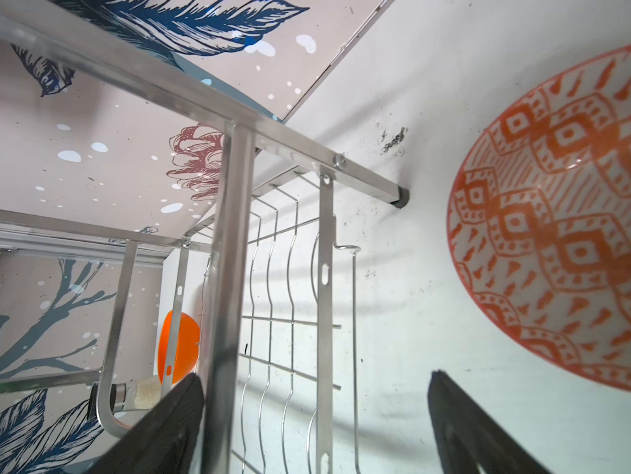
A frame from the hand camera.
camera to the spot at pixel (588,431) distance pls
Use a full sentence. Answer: In this image, the depth of the spot at pixel (588,431) is roughly 0.129m.
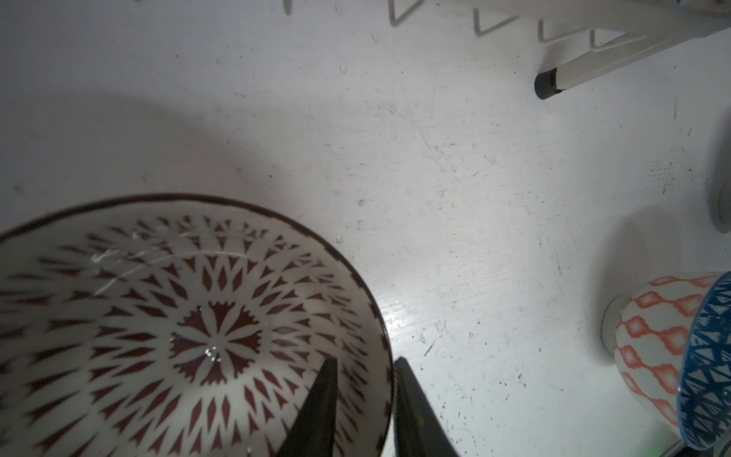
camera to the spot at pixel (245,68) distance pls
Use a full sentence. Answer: In this image, the depth of the spot at pixel (245,68) is roughly 0.112m.
